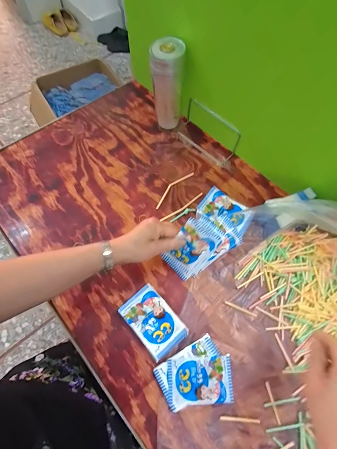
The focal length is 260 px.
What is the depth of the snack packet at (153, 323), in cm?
45.0
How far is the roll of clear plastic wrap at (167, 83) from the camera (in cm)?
57.4
